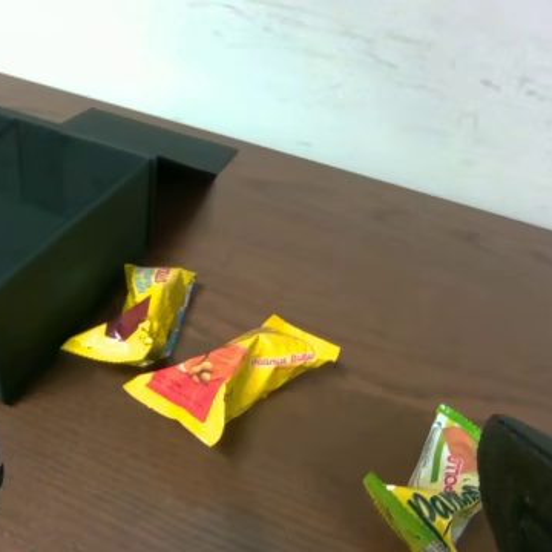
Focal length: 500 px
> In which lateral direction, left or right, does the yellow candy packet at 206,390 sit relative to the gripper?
The yellow candy packet at 206,390? left.
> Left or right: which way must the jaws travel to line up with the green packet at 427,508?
Should be right.
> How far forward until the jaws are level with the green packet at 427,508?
Around 8.4 centimeters forward.
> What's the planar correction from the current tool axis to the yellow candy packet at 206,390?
Move 1.4 centimeters left and 9.4 centimeters down.
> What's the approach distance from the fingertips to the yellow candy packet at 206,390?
14.2 centimeters forward.
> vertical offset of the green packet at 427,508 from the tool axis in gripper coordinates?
Move the gripper 11.4 centimeters down.
